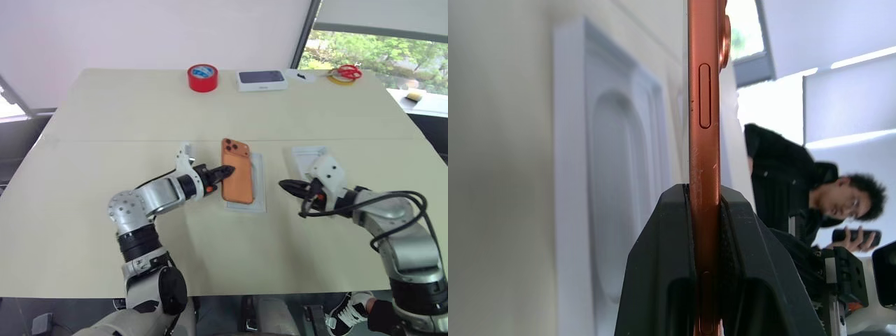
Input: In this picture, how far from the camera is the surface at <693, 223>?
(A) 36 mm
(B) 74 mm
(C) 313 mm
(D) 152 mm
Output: B
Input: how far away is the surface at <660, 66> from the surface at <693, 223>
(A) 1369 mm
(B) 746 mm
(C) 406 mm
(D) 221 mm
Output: D
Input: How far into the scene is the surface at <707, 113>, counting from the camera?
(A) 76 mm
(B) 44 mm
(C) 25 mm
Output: A
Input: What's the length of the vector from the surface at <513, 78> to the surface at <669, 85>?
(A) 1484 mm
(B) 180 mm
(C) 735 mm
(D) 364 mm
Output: B
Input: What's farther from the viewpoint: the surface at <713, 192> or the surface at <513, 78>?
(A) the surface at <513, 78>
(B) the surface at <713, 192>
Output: A
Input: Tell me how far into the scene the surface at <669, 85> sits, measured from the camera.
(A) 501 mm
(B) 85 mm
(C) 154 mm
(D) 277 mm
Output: D
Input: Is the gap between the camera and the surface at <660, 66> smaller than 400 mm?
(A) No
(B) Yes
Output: B
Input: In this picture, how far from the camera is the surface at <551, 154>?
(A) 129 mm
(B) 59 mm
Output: A
